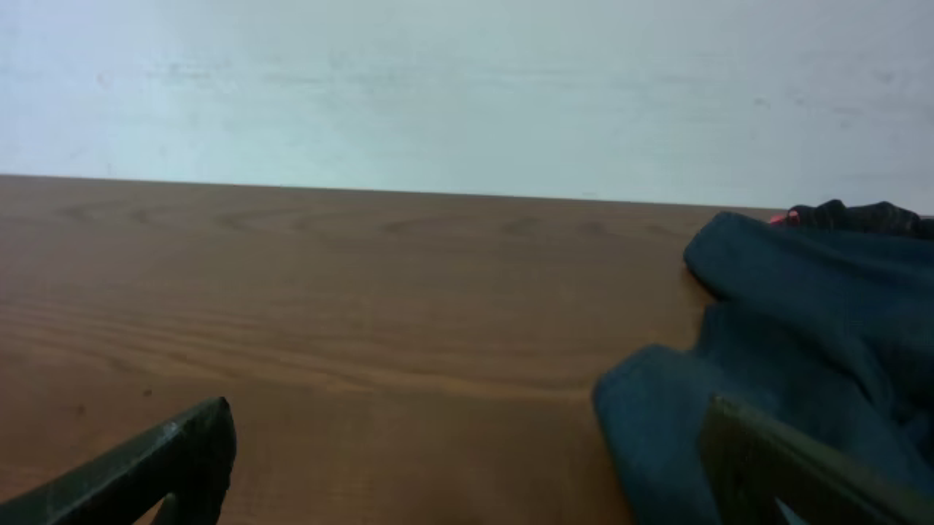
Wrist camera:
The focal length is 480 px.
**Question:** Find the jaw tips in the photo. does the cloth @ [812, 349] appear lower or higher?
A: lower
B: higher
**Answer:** B: higher

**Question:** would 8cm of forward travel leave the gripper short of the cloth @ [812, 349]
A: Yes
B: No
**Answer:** A: Yes

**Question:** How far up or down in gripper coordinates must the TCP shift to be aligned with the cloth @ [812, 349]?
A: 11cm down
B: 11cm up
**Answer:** A: 11cm down

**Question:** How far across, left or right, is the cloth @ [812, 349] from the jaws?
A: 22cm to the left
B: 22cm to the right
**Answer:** B: 22cm to the right

